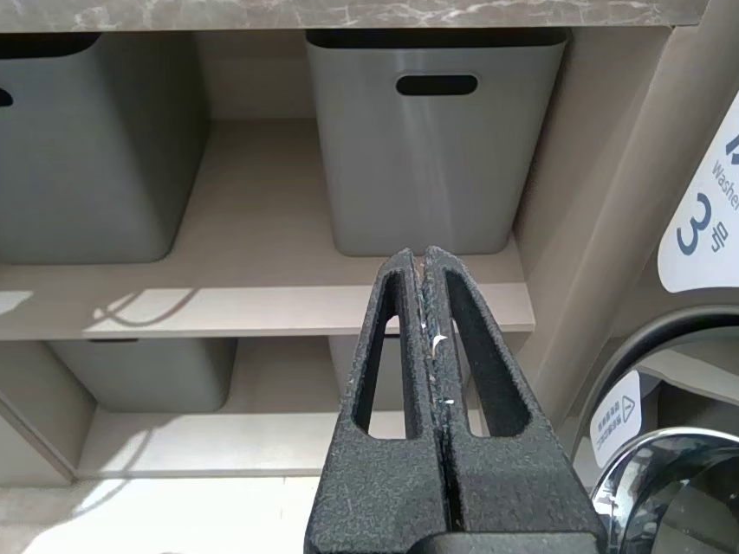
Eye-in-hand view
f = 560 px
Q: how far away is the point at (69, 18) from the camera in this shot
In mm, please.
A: Estimated at 345 mm.
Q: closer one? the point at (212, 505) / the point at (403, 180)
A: The closer one is the point at (403, 180).
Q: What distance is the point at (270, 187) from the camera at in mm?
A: Looks like 841 mm.
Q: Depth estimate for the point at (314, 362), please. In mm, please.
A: Estimated at 1103 mm.
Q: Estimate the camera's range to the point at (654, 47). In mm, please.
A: It's roughly 374 mm from the lens.
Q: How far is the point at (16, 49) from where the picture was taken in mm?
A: 514 mm from the camera.
